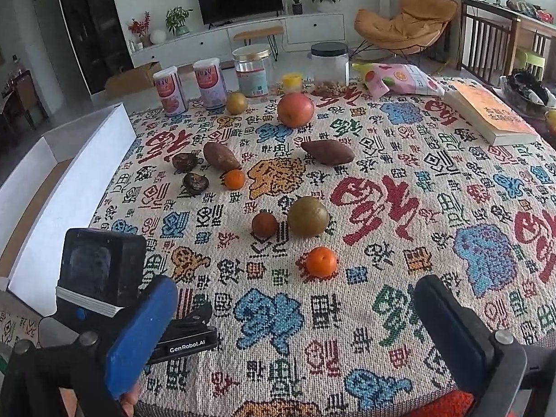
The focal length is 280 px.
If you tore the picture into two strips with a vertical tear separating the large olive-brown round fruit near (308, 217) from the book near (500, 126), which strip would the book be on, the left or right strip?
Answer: right
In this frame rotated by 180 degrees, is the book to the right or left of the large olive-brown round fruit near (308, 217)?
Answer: left
